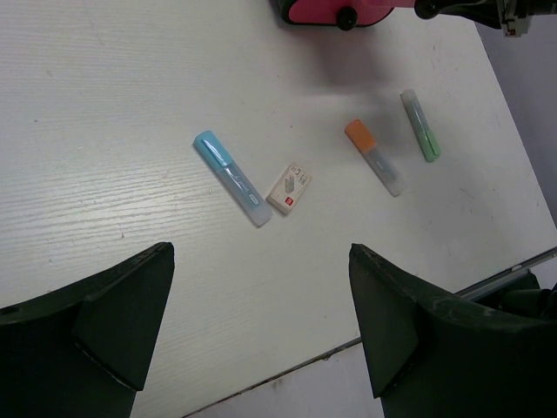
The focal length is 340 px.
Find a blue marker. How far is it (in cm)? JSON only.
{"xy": [231, 177], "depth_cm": 36.8}
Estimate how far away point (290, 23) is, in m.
0.473
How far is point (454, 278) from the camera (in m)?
0.492
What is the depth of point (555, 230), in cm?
63.8
